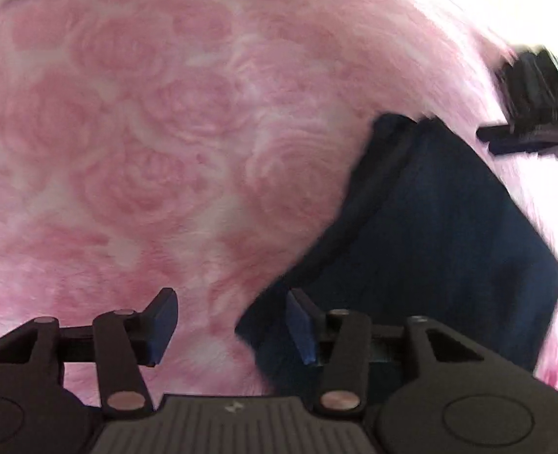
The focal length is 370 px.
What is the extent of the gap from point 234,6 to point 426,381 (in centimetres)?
53.6

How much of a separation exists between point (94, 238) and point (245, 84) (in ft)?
0.758

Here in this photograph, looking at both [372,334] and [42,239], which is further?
[42,239]

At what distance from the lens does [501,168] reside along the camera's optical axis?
434 mm

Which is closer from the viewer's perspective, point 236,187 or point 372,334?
point 372,334

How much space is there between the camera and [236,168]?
31.2cm

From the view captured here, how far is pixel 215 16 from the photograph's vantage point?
435 millimetres

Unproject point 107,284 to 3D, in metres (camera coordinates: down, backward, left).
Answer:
(0.040, -0.228, 0.116)

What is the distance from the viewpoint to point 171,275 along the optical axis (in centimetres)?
24.7

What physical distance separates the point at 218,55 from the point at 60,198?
9.80 inches

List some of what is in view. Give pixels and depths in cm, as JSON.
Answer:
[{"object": "pink rose blanket", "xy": [95, 140], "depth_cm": 28.8}]

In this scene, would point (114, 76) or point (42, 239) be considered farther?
point (114, 76)

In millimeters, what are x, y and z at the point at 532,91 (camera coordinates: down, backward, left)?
(-240, -513, -474)

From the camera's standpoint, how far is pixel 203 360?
0.727 ft

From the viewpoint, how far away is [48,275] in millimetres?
218

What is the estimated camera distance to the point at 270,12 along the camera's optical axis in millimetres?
476

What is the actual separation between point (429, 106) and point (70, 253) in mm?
464

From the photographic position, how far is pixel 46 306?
0.208m
